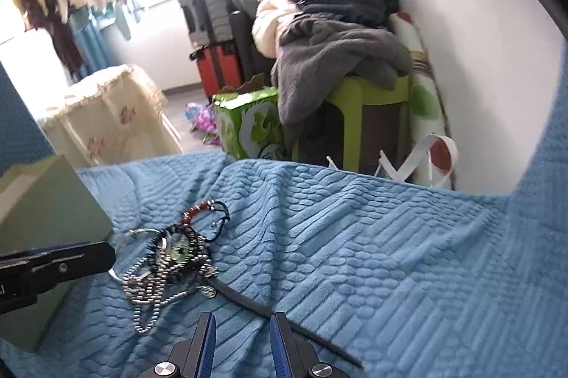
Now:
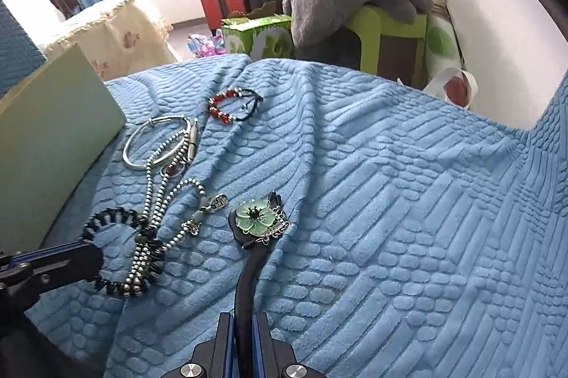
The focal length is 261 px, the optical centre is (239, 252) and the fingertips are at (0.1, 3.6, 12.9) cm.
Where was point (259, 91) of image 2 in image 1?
[229, 205]
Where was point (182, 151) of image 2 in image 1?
[158, 269]
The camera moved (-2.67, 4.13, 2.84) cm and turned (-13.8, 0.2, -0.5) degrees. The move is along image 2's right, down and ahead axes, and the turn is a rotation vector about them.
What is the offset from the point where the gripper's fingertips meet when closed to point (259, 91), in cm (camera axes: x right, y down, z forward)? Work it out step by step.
Same point in image 1: (229, 205)
Lens distortion: too large to triangulate
Depth by eye ~ 20.4 cm
Right of the camera ~ 1.8 cm
Down from the camera ~ -14.7 cm
Offset = (right, down, depth) - fingertips = (1.8, -14.7, 20.4) - (0.1, 3.6, 12.9) = (1.7, -18.3, 7.5) cm
If I closed now, would that point be between the fingertips? no
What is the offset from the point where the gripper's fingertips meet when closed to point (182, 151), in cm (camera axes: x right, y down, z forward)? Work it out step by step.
Same point in image 1: (158, 269)
Lens distortion: too large to triangulate
Depth by eye ~ 18.5 cm
Right of the camera ~ -4.4 cm
Down from the camera ~ -7.7 cm
Offset = (right, down, depth) - fingertips = (-4.4, -7.7, 18.5) - (0.1, 3.6, 12.9) = (-4.5, -11.3, 5.6) cm
If I closed now, would that point be between the fingertips? no
